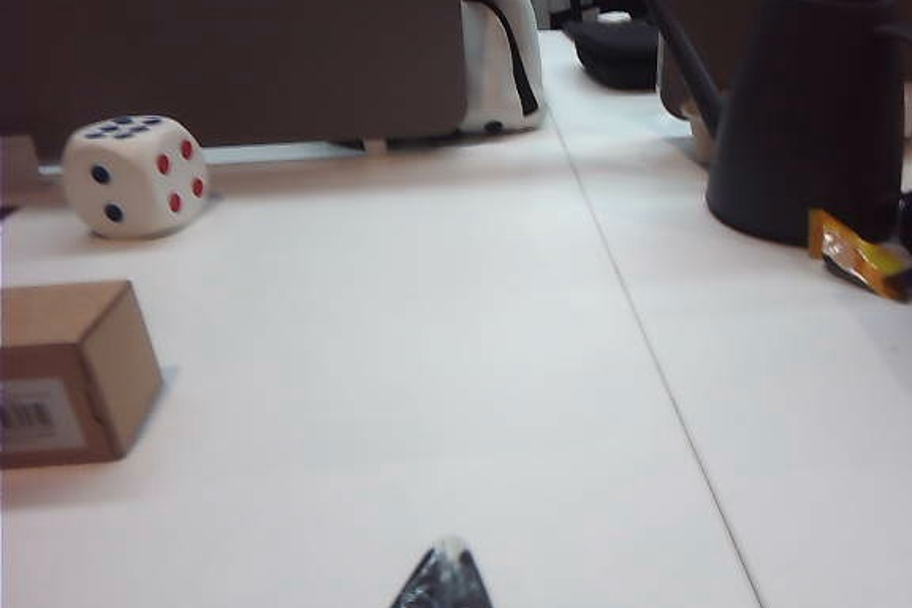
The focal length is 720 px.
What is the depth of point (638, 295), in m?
0.477
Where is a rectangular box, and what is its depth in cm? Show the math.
Pixel: (79, 368)
Edge pixels: (80, 284), (80, 461)
Apparent span = 461 - 284 = 177 px
Real span ≈ 8.8 cm
Distance = focal length * real span / apparent span = 720 * 8.8 / 177 = 35.8 cm
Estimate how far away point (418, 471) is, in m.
0.338
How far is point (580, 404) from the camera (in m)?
0.377
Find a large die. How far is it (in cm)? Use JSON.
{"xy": [135, 171], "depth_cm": 56.0}
